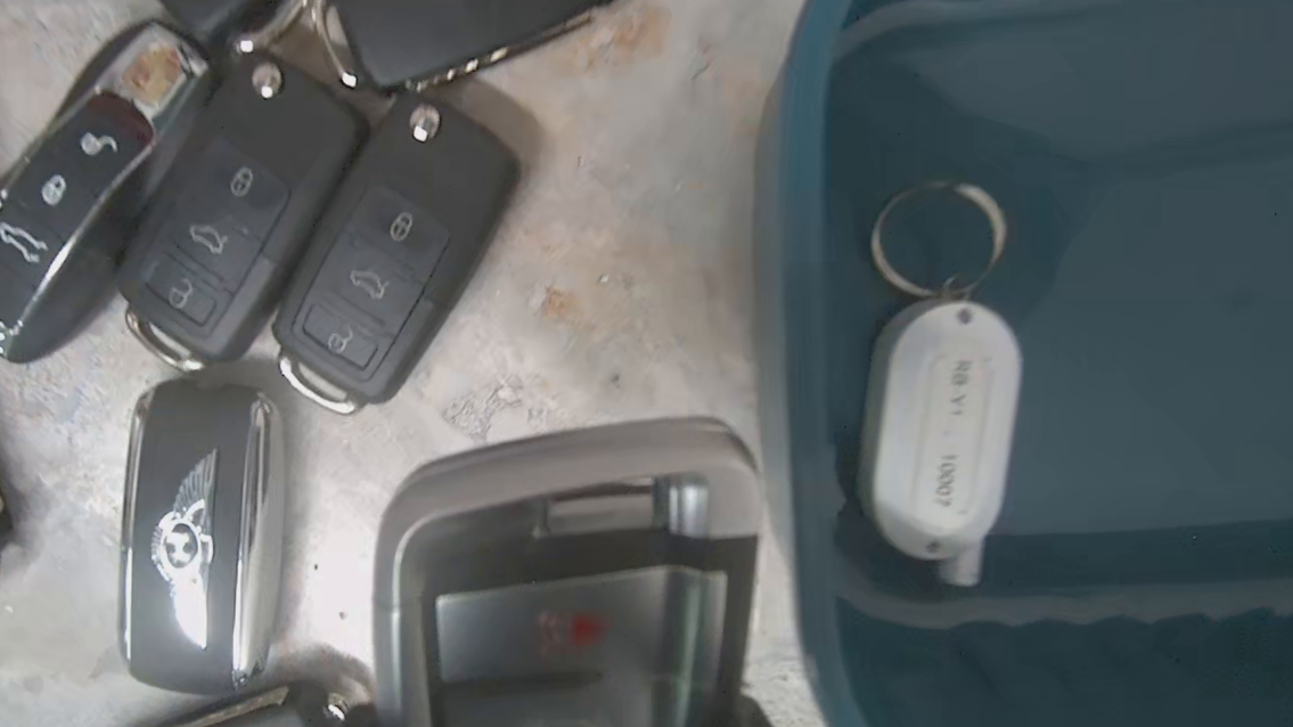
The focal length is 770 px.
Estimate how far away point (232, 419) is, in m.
0.176
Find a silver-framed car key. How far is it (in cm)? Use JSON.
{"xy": [34, 264], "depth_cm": 17.2}
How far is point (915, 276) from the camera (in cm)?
18.0
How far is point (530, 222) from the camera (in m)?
0.187
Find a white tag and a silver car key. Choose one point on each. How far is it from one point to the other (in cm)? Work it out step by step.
White tag: pixel (946, 354), depth ≈ 16.9 cm
Silver car key: pixel (202, 497), depth ≈ 17.5 cm
Difference in the image plane ≈ 16.9 cm
Depth difference = 17.5 − 16.9 = 0.6 cm
Straight-line distance = √(difference in the image plane² + depth difference²) = √(16.9² + 0.6²) = 16.9 cm
